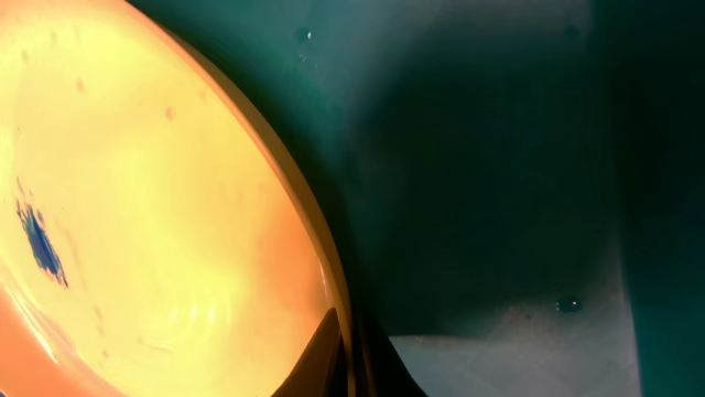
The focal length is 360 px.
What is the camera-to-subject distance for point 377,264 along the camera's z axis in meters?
0.09

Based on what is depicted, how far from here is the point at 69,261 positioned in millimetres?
135

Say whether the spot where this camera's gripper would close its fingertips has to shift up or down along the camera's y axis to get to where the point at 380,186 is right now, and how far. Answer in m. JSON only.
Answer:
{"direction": "up", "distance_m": 0.037}

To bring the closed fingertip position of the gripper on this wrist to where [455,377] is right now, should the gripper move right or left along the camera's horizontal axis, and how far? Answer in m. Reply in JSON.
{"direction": "right", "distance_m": 0.030}

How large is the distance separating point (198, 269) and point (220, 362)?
3.4cm

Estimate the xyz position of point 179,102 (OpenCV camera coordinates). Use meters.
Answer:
(-0.046, -0.025, 0.095)

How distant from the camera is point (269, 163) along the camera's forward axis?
9.1 centimetres

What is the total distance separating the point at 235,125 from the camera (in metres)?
0.09

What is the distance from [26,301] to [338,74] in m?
0.18

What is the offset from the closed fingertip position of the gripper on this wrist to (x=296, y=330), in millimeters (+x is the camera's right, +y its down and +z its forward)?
(-15, 4, 9)

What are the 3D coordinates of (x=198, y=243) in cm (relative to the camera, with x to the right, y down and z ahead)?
(-4.5, 1.4, 10.7)

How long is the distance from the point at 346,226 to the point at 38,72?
0.362 ft

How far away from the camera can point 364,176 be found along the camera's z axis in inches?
3.49

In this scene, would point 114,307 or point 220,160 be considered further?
point 114,307

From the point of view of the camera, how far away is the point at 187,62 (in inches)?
3.58

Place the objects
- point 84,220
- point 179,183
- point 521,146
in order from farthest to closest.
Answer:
point 84,220, point 179,183, point 521,146

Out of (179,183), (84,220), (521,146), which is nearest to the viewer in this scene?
(521,146)

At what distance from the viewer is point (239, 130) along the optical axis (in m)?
0.09

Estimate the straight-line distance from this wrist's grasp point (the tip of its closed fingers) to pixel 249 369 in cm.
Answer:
4.4

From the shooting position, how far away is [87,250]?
0.13m

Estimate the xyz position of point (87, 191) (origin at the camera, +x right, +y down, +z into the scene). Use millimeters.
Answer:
(-88, -2, 119)

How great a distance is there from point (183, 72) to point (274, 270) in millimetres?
58

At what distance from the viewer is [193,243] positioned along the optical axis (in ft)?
0.35

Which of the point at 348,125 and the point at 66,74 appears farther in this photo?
the point at 66,74

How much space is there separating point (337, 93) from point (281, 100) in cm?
1.5

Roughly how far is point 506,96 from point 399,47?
2.5 cm

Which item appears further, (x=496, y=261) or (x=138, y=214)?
(x=138, y=214)
